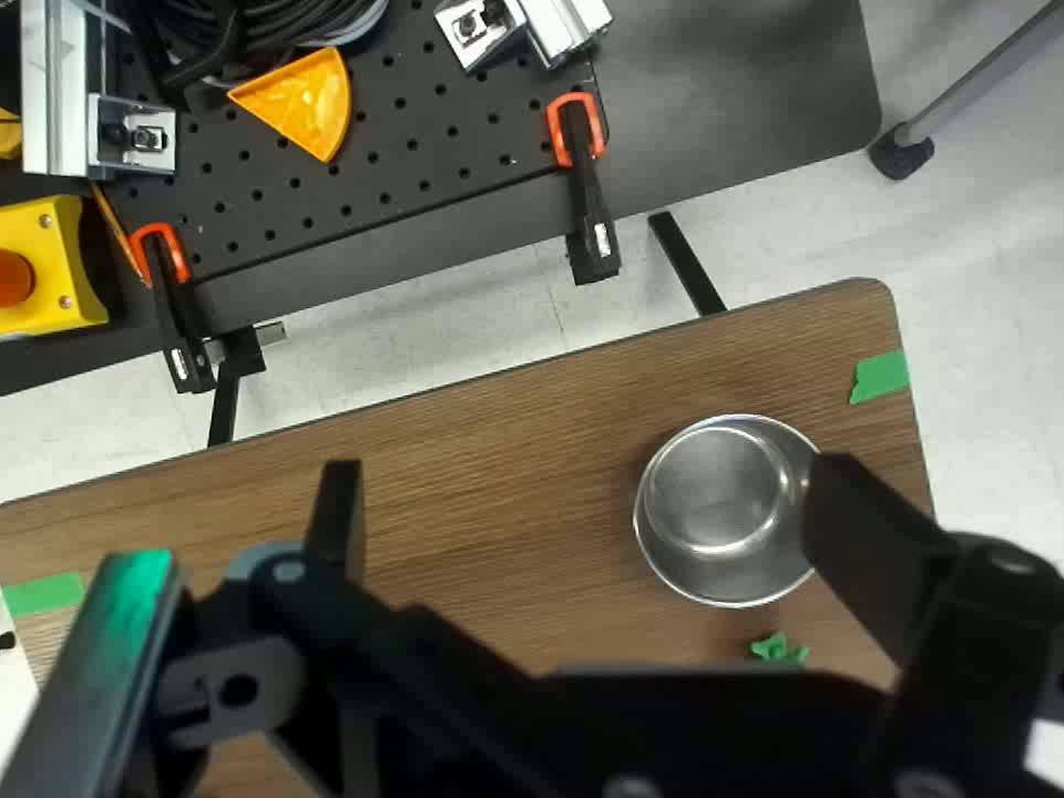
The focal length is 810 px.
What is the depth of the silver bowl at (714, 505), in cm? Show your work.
Actual size ≈ 12.2 cm
Opposite edges: (719, 607), (728, 414)
Size in the image = sqrt((728 - 719)^2 + (607 - 414)^2) = 193 px
Distance = focal length * actual size / size in the image = 810 * 12.2 / 193 = 51.2 cm
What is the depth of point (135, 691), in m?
0.090
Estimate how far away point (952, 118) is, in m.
1.075
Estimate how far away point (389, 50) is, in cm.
49.4
